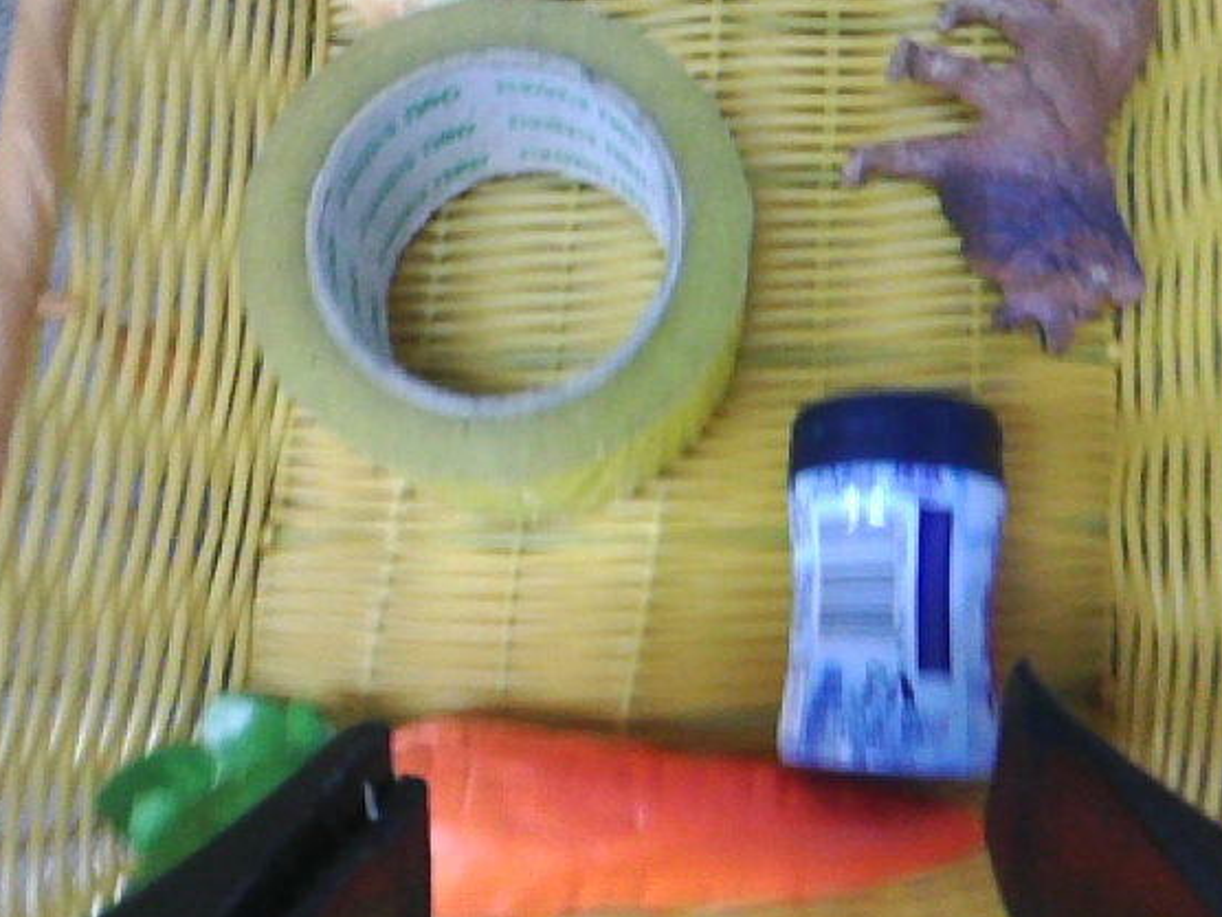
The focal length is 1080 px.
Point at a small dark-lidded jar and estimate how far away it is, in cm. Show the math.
Position in the image: (891, 590)
Edges: (885, 778), (902, 393)
Size in pixels = √((902 − 885)² + (778 − 393)²) = 385 px
Physical size ≈ 8.0 cm
Depth = focal length × physical size / size in pixels = 1080 × 8.0 / 385 = 22.4 cm
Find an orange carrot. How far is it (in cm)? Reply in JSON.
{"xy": [669, 821], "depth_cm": 22.7}
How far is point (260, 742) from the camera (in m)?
0.24
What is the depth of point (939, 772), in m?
0.22
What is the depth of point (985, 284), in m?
0.29
